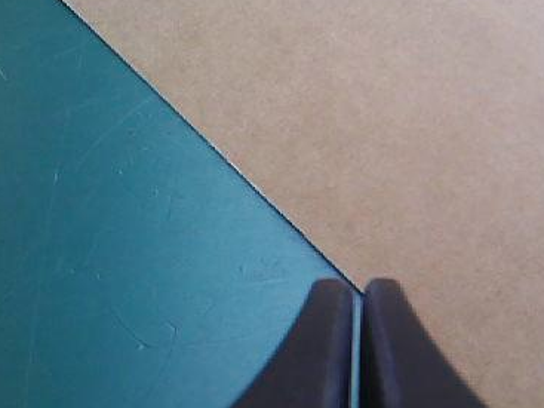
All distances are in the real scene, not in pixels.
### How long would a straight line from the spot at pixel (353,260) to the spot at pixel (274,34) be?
0.081 metres

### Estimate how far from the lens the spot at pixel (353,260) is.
0.216 metres

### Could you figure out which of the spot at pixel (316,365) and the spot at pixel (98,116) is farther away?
The spot at pixel (98,116)

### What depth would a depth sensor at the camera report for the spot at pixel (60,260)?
0.246 metres

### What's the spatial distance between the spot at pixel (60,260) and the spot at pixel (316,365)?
0.170 metres

